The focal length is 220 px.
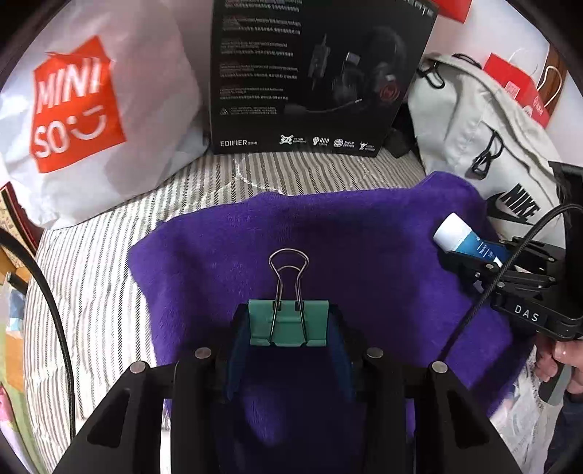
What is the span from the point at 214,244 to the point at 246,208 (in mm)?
31

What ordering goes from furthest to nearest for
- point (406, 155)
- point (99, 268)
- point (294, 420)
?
point (406, 155) > point (99, 268) > point (294, 420)

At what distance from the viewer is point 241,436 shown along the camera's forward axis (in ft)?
0.30

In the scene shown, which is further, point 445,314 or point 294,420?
point 445,314

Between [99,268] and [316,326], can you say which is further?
[99,268]

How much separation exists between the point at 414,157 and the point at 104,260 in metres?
0.42

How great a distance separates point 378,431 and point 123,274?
187mm

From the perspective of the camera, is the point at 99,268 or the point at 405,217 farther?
the point at 405,217

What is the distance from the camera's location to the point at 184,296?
112 mm

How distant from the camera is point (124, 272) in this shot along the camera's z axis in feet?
0.47

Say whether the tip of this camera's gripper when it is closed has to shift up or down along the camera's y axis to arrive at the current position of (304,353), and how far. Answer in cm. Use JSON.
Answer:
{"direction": "down", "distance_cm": 2.8}

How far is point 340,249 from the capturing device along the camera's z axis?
0.17m

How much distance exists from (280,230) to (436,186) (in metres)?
0.19

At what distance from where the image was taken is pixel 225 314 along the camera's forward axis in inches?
5.17

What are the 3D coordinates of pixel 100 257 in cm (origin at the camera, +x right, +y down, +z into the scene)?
(-16.3, 0.4, 14.4)

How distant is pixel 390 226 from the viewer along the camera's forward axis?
185 mm

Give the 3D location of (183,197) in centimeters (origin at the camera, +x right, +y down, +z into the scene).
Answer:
(-9.7, -5.2, 18.8)

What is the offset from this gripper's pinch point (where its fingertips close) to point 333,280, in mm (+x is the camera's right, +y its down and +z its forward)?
(33, -15, 27)

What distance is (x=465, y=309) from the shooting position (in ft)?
0.52

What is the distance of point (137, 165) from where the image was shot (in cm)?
14.3

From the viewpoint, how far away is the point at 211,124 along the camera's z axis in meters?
0.19

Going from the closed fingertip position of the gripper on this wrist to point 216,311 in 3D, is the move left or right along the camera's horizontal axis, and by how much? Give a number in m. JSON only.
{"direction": "left", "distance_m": 0.043}

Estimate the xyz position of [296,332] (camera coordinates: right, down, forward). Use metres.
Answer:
(0.004, 0.041, 0.110)

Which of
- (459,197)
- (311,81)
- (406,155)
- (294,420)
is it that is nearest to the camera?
(294,420)

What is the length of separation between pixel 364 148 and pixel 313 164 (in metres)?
0.08

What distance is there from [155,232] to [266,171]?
0.439 ft

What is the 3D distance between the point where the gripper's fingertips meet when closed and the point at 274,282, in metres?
0.03
